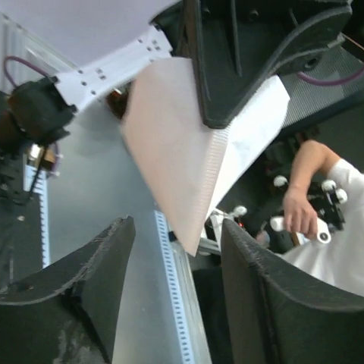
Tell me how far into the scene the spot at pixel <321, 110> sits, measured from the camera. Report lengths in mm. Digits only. 4241
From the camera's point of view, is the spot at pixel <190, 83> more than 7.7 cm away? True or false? True
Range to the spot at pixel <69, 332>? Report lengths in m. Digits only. 0.066
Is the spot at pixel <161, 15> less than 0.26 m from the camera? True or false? False
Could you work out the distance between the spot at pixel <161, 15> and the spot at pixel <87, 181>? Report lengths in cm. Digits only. 34.6
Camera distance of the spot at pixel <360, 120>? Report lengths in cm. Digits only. 404.4
